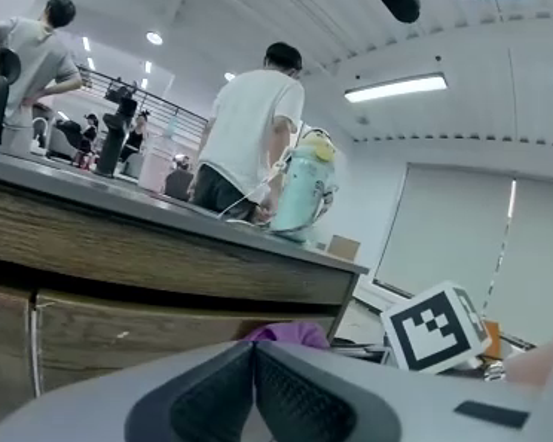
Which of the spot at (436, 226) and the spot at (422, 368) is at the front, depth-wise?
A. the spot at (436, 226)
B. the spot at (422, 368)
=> B
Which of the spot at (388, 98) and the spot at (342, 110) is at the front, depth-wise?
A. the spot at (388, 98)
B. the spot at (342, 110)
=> A
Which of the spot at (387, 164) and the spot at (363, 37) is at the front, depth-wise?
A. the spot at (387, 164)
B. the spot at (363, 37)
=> B
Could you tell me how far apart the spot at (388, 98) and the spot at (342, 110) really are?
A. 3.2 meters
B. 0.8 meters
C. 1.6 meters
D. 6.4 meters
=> B
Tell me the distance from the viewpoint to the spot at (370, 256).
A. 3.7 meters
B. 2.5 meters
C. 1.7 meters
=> A
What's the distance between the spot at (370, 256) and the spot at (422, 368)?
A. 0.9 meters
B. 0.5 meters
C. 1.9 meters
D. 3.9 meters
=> D
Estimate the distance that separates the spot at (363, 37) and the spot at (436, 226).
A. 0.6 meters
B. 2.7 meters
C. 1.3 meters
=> B
